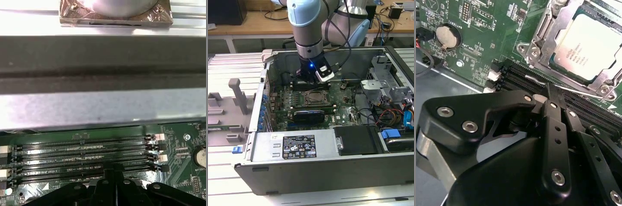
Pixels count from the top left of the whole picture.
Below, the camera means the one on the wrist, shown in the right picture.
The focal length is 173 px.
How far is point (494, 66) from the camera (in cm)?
15.0
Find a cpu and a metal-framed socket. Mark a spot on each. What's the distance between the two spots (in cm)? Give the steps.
Cpu: pixel (593, 42), depth ≈ 13.1 cm
Metal-framed socket: pixel (545, 29), depth ≈ 13.5 cm
Difference in the image plane ≈ 3.8 cm
Depth difference = 13.5 − 13.1 = 0.4 cm
Total distance = √(difference in the image plane² + depth difference²) = √(3.8² + 0.4²) = 3.8 cm
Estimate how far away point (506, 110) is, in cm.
9.9
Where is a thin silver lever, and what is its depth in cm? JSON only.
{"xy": [532, 79], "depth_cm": 16.8}
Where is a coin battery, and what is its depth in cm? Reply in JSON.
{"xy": [447, 38], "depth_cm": 15.7}
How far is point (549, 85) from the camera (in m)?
0.157
